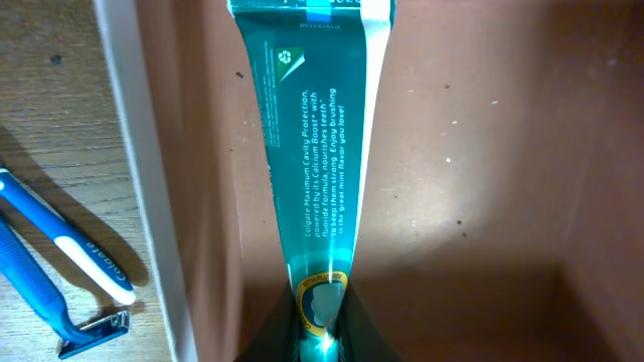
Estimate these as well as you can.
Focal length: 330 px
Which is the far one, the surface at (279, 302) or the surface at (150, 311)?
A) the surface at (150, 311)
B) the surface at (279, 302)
A)
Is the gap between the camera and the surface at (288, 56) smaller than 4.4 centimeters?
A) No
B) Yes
A)
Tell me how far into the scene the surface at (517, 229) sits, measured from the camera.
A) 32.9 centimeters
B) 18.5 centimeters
B)
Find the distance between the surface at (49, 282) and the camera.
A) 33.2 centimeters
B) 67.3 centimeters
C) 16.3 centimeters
C)
